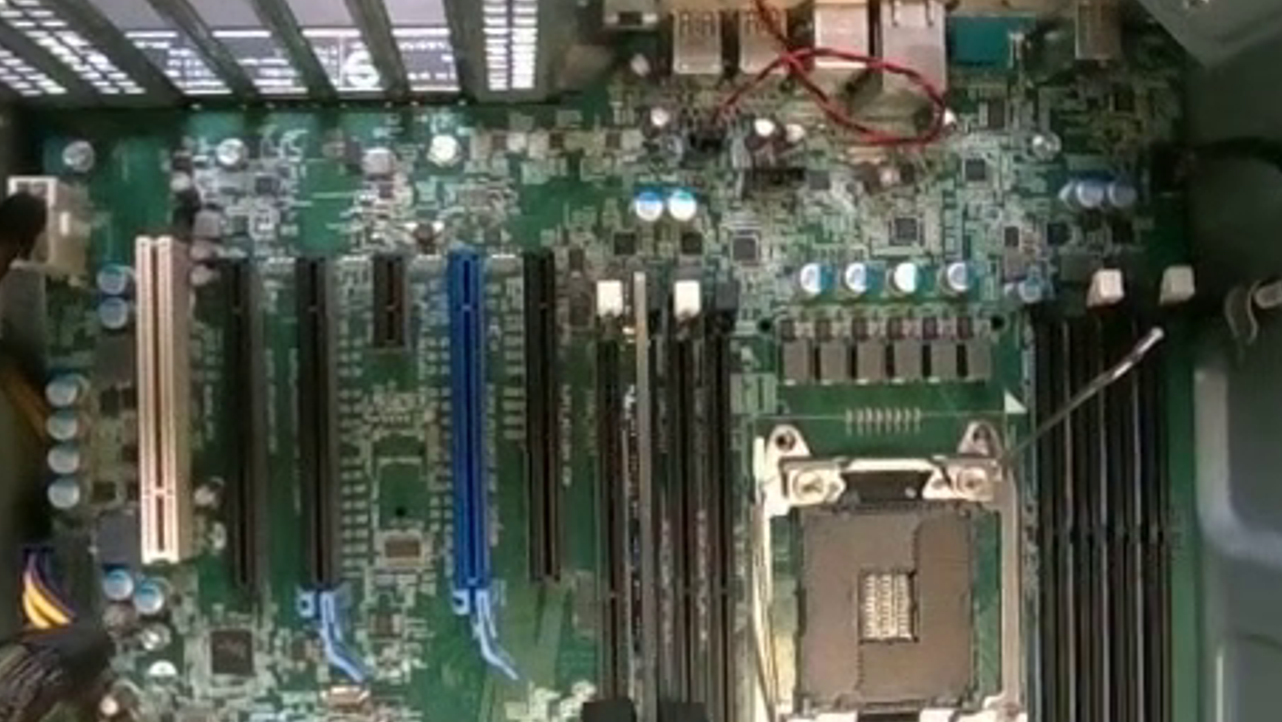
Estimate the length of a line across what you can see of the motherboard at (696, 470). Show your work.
Actual size ≈ 31.9 cm
Opposite edges: (50, 491), (1190, 455)
Size in pixels = √((1190 - 50)² + (491 - 455)²) = 1141 px
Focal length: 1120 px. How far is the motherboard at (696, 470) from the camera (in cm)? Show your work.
Distance from the camera = focal length · actual size / size in pixels = 1120 · 31.9 / 1141 = 31.3 cm
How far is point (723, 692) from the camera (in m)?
0.310
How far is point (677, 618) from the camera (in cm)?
30.9
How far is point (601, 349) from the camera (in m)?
0.308
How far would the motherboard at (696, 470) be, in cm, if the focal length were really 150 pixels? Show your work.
Distance from the camera = focal length · actual size / size in pixels = 150 · 31.9 / 1141 = 4.2 cm
